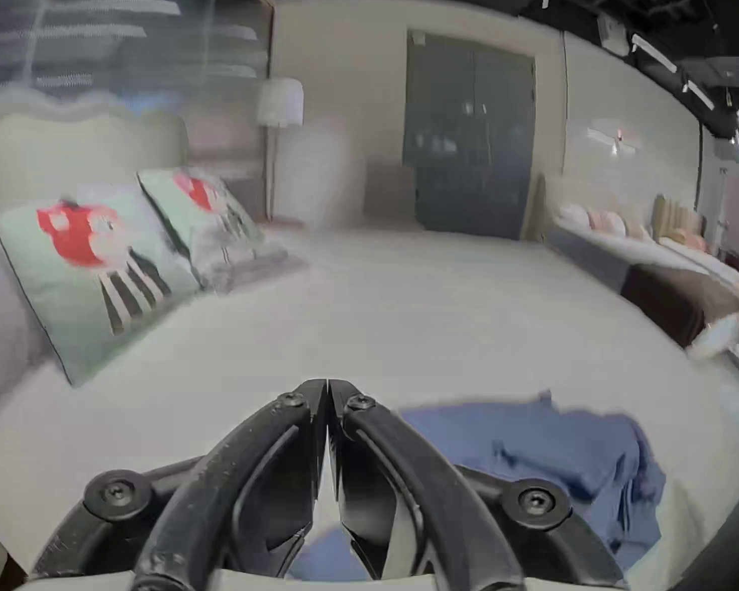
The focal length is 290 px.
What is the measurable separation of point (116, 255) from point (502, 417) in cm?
76.6

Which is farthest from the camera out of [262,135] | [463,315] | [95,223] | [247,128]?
[262,135]

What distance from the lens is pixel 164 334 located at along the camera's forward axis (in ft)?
1.555

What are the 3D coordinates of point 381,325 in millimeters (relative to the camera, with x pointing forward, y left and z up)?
(608, -26, -64)

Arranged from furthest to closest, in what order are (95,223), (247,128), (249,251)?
(247,128), (249,251), (95,223)

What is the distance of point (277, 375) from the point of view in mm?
439

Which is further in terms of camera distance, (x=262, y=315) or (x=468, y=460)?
(x=262, y=315)

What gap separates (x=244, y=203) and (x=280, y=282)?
1.729 metres

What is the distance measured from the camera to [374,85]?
2.228m

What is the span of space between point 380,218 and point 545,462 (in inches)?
71.85

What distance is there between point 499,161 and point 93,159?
3182 millimetres

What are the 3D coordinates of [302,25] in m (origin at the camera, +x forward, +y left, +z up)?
(1.906, 0.581, 2.676)

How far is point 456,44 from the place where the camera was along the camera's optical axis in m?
2.016

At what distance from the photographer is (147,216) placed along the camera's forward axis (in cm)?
71.0

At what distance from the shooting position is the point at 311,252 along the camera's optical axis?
979 millimetres

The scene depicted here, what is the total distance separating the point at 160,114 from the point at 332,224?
2048 mm

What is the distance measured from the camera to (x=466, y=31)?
6.354 ft

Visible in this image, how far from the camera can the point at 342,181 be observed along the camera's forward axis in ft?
8.688

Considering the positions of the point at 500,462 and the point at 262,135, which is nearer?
the point at 500,462

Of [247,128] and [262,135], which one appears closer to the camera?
[247,128]

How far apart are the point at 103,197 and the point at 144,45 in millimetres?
1000

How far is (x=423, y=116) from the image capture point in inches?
93.48

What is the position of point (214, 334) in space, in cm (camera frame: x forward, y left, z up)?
(50.7, 30.3, -8.3)
